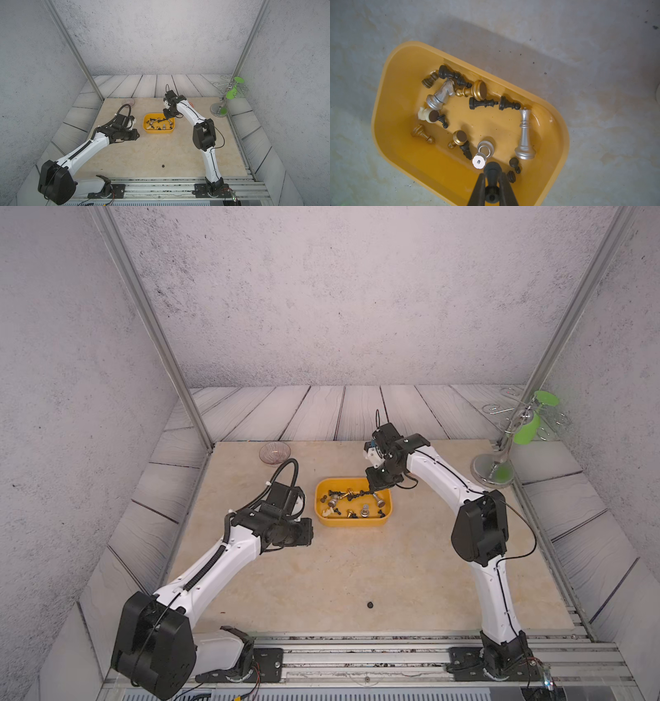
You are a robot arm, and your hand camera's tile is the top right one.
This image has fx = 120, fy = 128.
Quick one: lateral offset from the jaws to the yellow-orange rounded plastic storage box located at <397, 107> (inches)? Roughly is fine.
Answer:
Maybe 6 in to the left.
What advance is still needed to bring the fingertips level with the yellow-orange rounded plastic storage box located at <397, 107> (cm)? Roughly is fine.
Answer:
10 cm or so.
